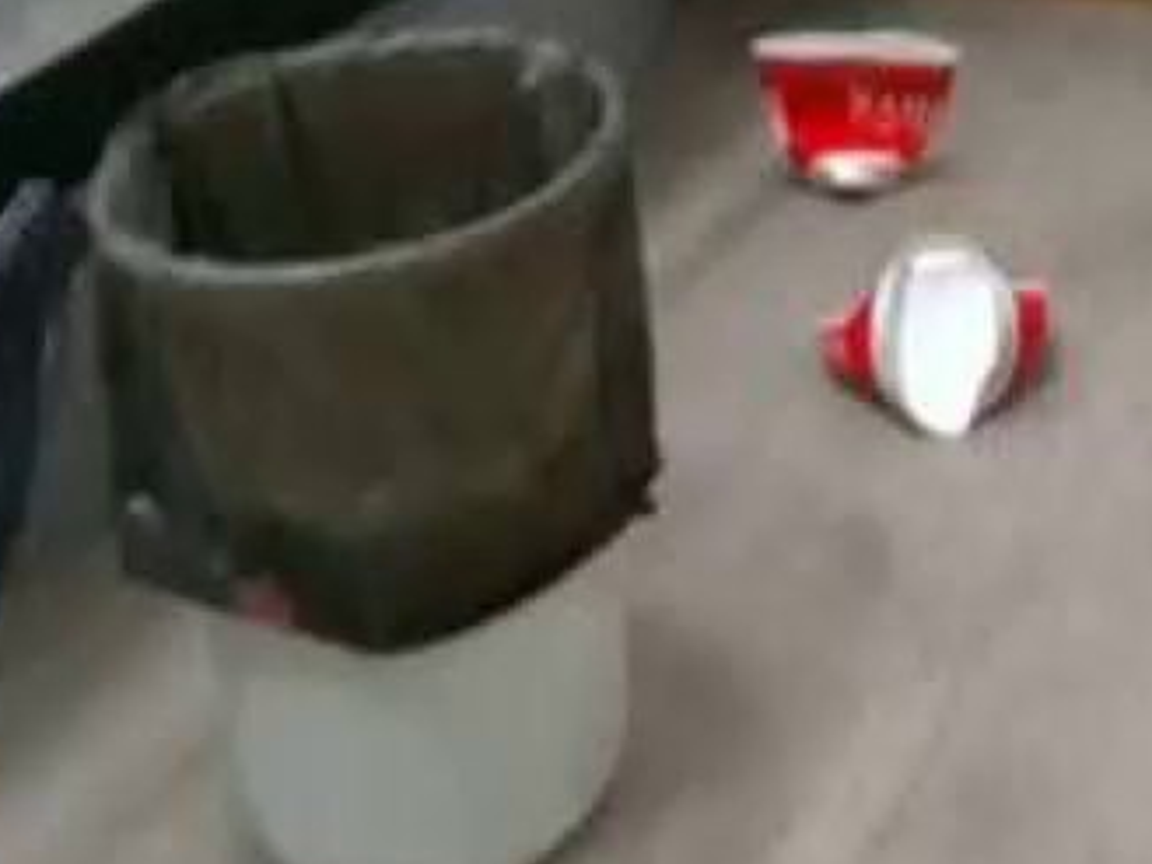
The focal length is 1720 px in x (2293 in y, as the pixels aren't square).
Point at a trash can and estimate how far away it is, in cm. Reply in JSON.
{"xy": [435, 557], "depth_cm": 72.4}
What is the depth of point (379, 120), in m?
0.892
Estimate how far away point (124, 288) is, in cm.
70.7
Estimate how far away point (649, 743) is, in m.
0.881
